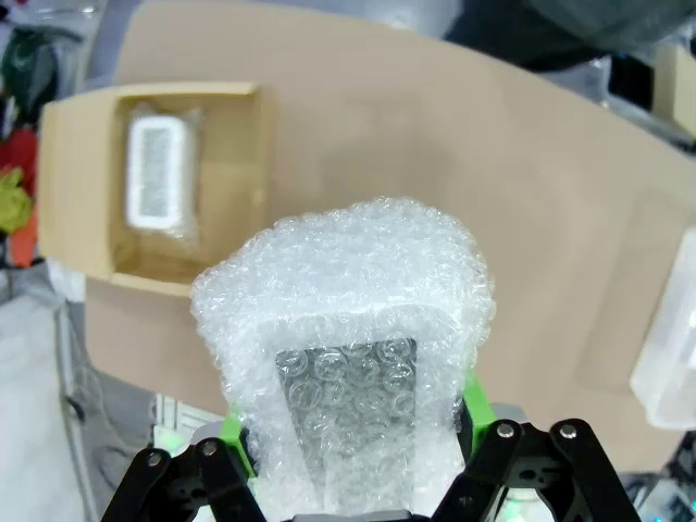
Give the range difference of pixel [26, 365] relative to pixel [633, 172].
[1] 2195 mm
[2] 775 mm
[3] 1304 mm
2
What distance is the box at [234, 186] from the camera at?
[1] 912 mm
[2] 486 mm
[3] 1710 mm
2
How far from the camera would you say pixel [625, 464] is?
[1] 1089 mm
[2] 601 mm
2
